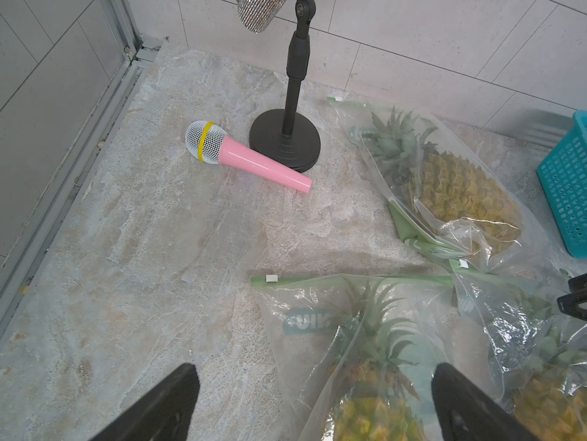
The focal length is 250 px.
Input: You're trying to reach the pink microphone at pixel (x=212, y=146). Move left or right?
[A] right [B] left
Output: B
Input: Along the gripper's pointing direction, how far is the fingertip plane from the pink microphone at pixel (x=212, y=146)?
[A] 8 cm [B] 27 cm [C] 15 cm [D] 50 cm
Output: B
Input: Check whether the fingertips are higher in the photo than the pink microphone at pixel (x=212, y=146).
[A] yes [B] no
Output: B
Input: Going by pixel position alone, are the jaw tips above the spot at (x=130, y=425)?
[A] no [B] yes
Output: B
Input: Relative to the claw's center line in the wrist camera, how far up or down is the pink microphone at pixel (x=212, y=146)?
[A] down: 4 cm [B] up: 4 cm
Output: B
